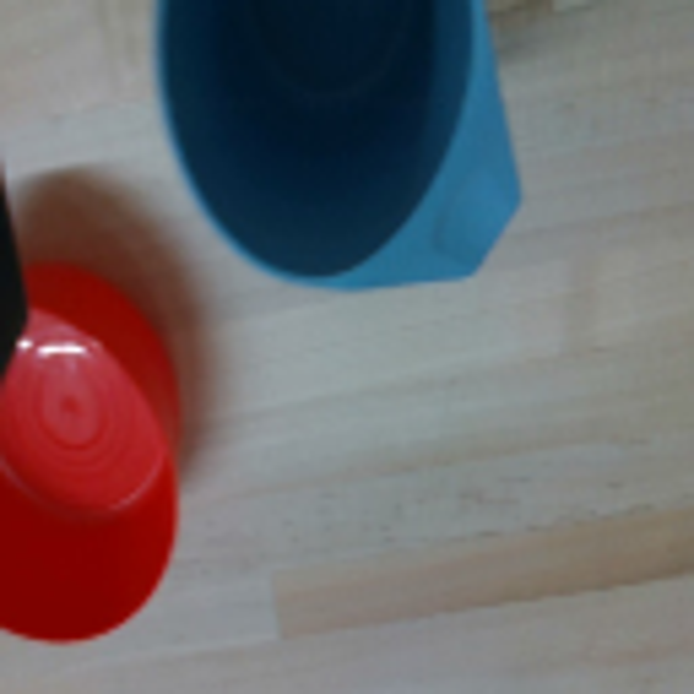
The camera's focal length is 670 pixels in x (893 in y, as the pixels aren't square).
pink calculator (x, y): Can't see any pink calculator
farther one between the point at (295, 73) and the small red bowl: small red bowl
